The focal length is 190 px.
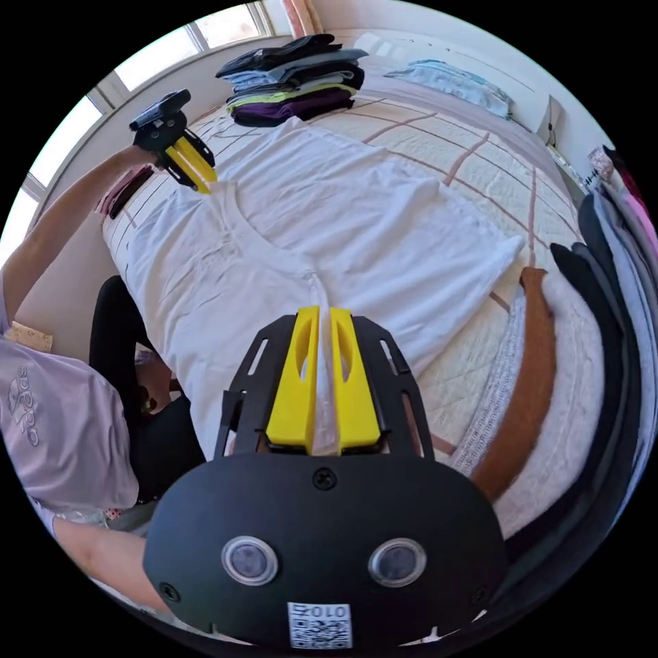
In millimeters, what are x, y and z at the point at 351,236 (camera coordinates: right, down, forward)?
(27, -118, 208)

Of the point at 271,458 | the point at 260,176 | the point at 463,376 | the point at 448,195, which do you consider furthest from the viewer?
the point at 260,176

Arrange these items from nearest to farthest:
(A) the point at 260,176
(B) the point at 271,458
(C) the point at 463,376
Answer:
(B) the point at 271,458
(C) the point at 463,376
(A) the point at 260,176

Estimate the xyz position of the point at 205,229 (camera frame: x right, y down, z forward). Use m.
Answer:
(-0.194, -0.168, 0.240)

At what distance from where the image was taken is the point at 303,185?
0.234 meters

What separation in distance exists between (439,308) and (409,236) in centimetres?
9.5

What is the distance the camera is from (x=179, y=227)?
0.241m

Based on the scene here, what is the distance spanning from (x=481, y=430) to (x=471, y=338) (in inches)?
3.74

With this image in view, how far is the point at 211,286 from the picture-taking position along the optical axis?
225 mm

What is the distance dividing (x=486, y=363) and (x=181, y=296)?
1.329ft

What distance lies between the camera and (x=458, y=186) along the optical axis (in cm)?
20.9

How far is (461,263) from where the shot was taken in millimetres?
185

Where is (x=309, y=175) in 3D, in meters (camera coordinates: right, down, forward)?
(-0.030, -0.250, 0.238)

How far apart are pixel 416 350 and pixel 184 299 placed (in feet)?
0.994

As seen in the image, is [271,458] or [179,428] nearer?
[271,458]

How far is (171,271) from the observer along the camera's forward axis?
240mm

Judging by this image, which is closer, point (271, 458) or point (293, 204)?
point (271, 458)

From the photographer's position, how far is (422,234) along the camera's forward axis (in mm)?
200

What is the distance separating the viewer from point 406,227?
0.669ft

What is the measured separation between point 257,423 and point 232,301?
19.5cm

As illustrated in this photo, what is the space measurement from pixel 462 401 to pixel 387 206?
24.8 cm

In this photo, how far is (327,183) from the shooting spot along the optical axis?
0.230 m
